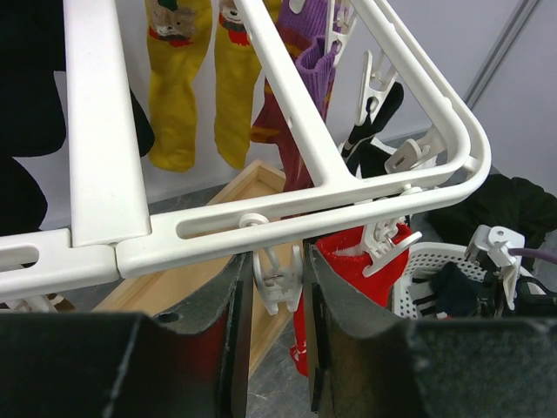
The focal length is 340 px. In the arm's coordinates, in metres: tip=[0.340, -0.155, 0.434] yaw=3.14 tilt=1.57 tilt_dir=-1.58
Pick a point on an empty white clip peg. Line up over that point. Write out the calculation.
Empty white clip peg: at (277, 277)
Spot straight below the gripper: (279, 252)
Error right in the picture ~ 0.000 m
Error up in the picture ~ -0.009 m
Picture right, in the arm's axes = (cos(yaw), sin(yaw)) = (cos(3.14), sin(3.14)) = (-1.000, 0.002)
Picture up, in the arm's axes = (-sin(yaw), cos(yaw)) = (-0.002, -1.000)
Move = error right * picture right + error up * picture up = 0.000 * (-1.000, 0.002) + (-0.009) * (-0.002, -1.000) = (0.000, 0.009) m
New position = tip + move = (0.340, -0.155) + (0.000, 0.009) = (0.340, -0.146) m
Distance to move = sqrt(0.000**2 + 0.009**2) = 0.009 m
Already lined up (within 0.02 m)? 0.009 < 0.02, so yes
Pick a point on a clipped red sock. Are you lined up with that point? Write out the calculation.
Clipped red sock: at (348, 271)
Spot straight below the gripper: (279, 252)
Error right in the picture ~ 0.044 m
Error up in the picture ~ 0.020 m, ignoring height (the point only appears below the landing spot because of the viewpoint)
Picture right, in the arm's axes = (cos(yaw), sin(yaw)) = (cos(3.14), sin(3.14)) = (-1.000, 0.002)
Picture up, in the arm's axes = (-sin(yaw), cos(yaw)) = (-0.002, -1.000)
Move = error right * picture right + error up * picture up = 0.044 * (-1.000, 0.002) + 0.020 * (-0.002, -1.000) = (-0.044, -0.020) m
New position = tip + move = (0.340, -0.155) + (-0.044, -0.020) = (0.296, -0.175) m
Distance to move = sqrt((-0.044)**2 + (-0.020)**2) = 0.048 m
Lined up (within 0.02 m)? 0.048 >= 0.02, so no
